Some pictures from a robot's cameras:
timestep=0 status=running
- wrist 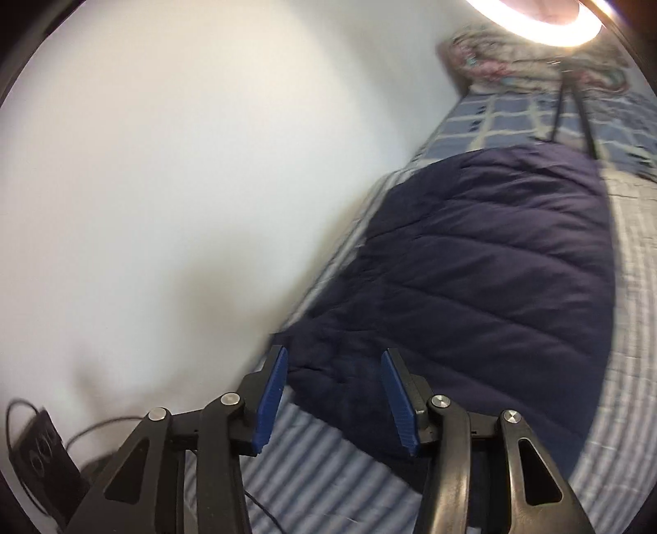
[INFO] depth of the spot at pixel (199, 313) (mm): 335
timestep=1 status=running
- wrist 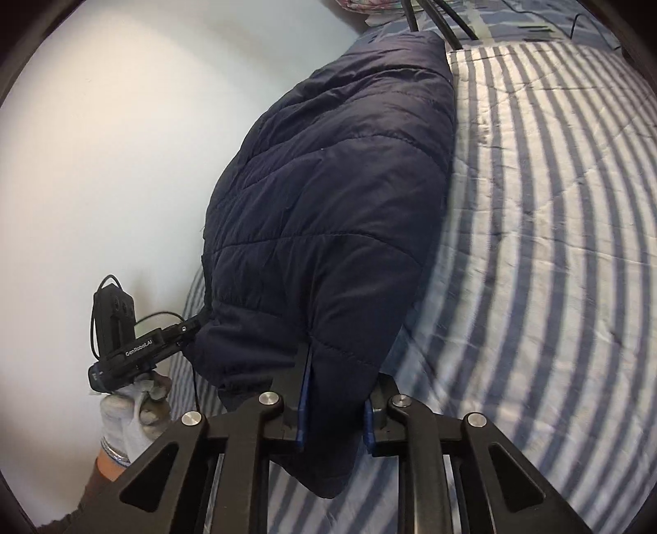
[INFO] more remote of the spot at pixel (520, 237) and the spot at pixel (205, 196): spot at pixel (205, 196)
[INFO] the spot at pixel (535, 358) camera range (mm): 80
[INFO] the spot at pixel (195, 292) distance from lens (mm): 431
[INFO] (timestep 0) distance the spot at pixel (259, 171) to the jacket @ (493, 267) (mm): 335
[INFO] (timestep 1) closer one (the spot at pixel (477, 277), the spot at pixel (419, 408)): spot at pixel (419, 408)
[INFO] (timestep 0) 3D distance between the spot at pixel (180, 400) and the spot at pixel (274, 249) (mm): 300
